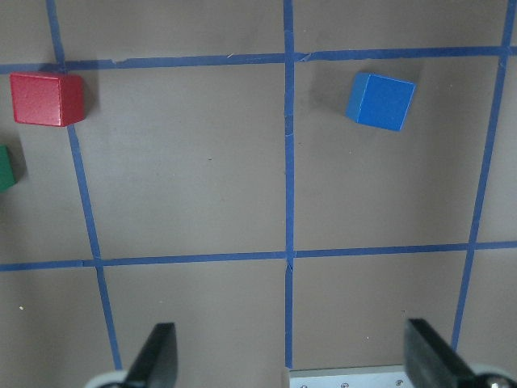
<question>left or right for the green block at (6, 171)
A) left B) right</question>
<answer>A)</answer>
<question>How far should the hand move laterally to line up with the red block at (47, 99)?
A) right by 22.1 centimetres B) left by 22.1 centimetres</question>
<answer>B)</answer>
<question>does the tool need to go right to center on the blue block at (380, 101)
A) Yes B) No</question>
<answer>A)</answer>
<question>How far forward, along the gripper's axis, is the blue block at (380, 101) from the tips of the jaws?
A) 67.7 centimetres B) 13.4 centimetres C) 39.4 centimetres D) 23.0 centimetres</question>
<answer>D)</answer>
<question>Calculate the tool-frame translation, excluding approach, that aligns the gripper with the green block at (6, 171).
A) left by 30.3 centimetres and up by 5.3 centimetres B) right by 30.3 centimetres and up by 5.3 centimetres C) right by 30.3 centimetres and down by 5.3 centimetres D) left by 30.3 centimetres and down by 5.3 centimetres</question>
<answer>A)</answer>
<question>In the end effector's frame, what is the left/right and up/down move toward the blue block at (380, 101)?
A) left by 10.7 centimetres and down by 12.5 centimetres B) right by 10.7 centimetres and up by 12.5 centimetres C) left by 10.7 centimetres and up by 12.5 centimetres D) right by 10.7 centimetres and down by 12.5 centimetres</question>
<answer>B)</answer>
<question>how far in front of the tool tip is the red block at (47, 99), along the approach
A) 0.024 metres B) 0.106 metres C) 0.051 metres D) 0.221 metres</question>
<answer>D)</answer>
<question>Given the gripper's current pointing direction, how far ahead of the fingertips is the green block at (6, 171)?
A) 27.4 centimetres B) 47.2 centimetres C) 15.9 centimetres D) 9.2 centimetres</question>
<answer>A)</answer>
